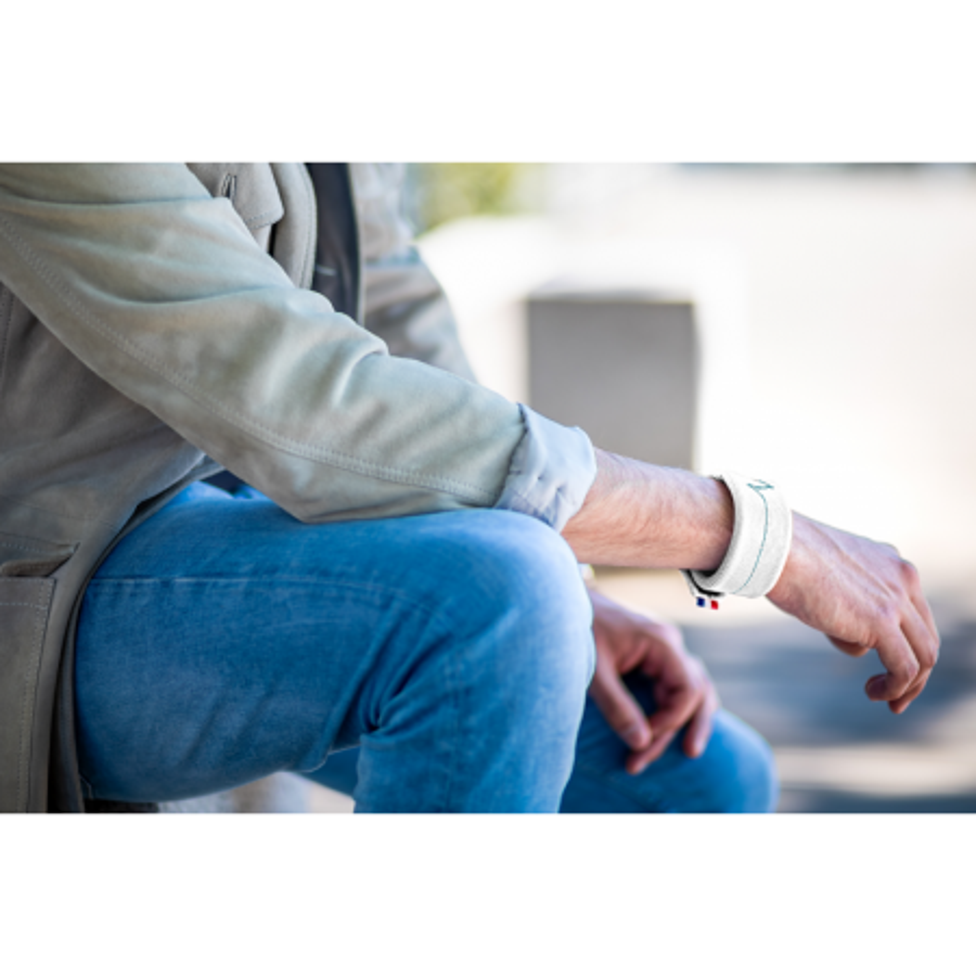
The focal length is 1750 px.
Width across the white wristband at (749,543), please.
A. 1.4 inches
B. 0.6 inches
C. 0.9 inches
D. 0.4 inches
A
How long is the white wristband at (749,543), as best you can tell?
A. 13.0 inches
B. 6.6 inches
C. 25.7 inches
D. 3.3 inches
D
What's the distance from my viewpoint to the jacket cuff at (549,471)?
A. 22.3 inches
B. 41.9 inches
B
